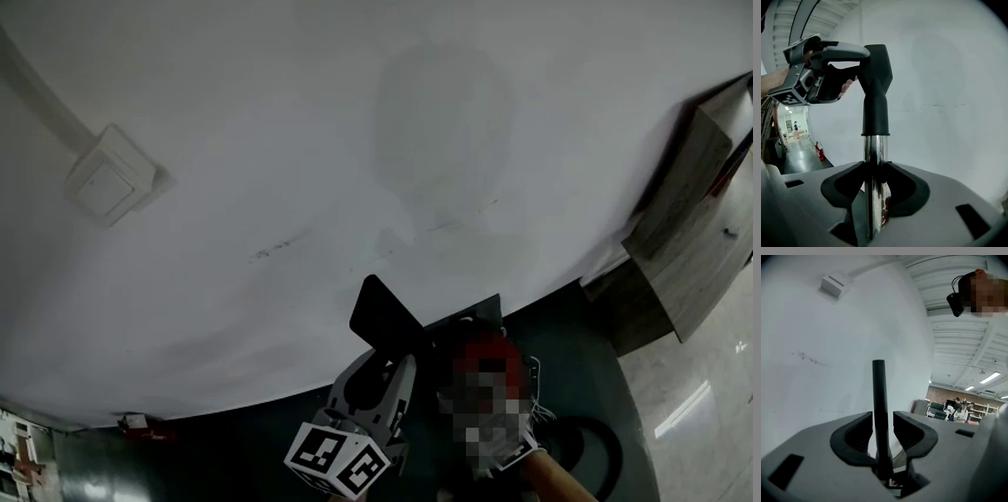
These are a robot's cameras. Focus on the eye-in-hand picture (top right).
Can you tell if the black plastic nozzle at (x=876, y=91) is more than 0.05m away from the camera? Write 1 for yes and 0 for no.
1
how far away is the shiny chrome vacuum wand at (x=874, y=147) from the camera in this shot
In m, please.
0.092m
Tell me which of the spot at pixel (x=825, y=141) and the spot at pixel (x=872, y=68) sits nearer to the lens.
the spot at pixel (x=872, y=68)
